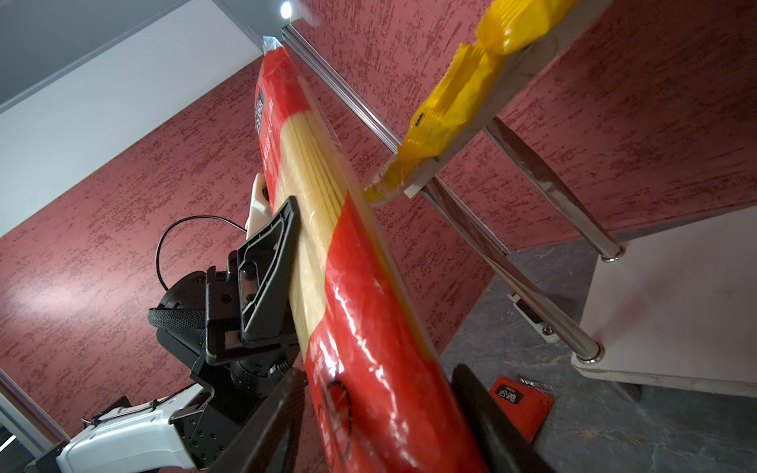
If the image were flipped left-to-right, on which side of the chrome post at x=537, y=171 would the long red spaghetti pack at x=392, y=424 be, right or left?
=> right
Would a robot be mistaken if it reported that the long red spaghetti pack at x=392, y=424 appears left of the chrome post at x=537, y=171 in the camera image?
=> no
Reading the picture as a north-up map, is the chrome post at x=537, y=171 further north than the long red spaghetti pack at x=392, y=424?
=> yes
